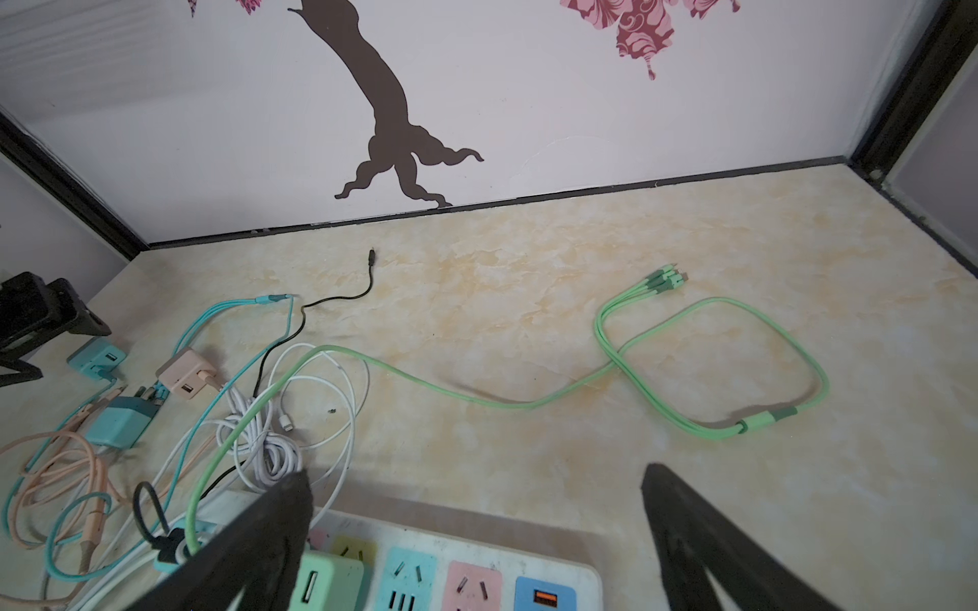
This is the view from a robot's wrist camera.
the white power strip near x=576, y=574 vertical misalignment, end effector frame	down by 140 millimeters
camera-to-white power strip near x=576, y=574 distance	199 millimeters
the white power strip near x=576, y=574 horizontal offset from tool tip	right by 61 millimeters
